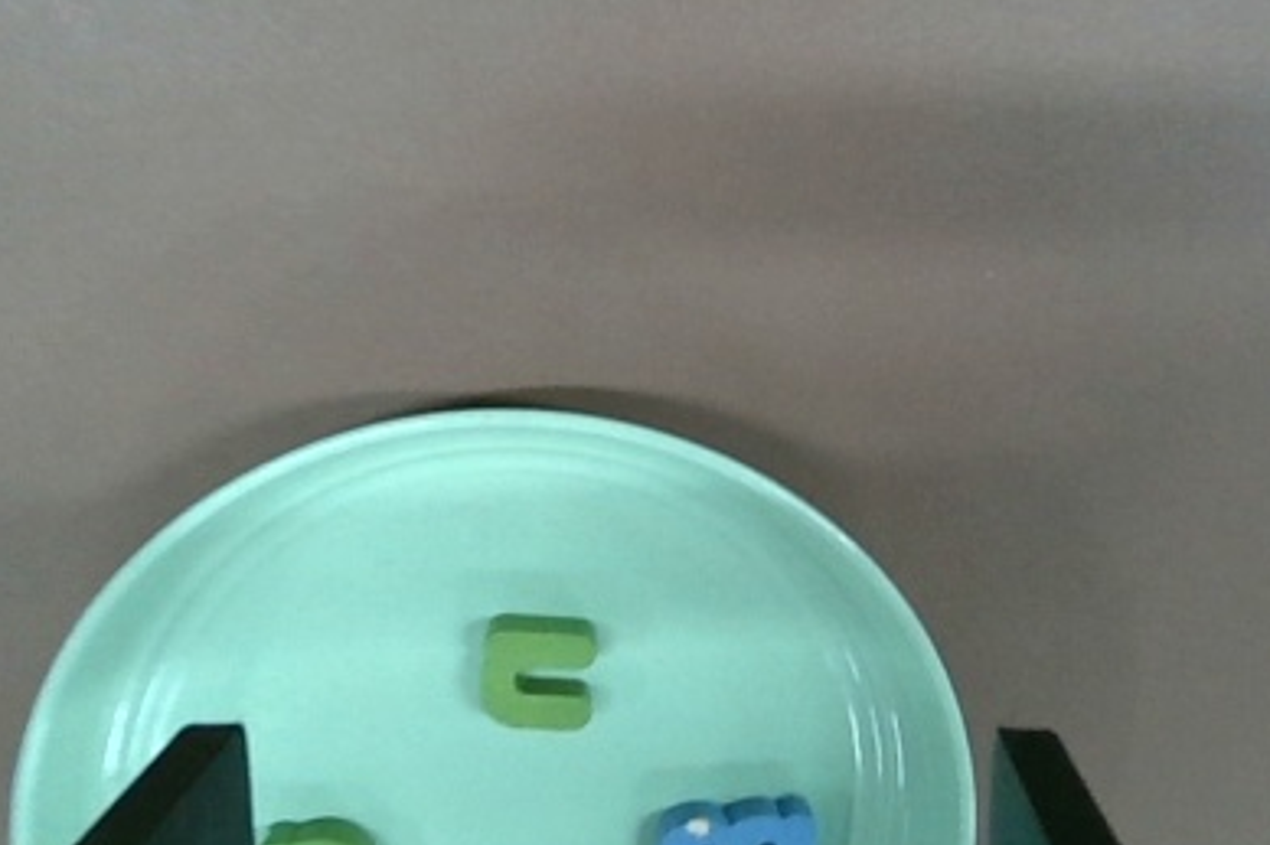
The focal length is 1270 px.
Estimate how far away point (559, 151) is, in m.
0.261
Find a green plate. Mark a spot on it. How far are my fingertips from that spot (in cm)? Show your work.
Where the fingertips would meet: pixel (620, 798), depth ≈ 16.4 cm
Green plate: pixel (315, 601), depth ≈ 26.8 cm
Forward = object depth − fingertip depth = 26.8 − 16.4 = 10.4 cm
Right of the fingertips ≈ -7.1 cm
Down from the fingertips ≈ -0.2 cm
Straight-line distance = √(forward² + right² + down²) = √(10.4² + (-7.1)² + (-0.2)²) = 12.6 cm
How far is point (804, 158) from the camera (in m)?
0.266
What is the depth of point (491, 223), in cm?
26.2
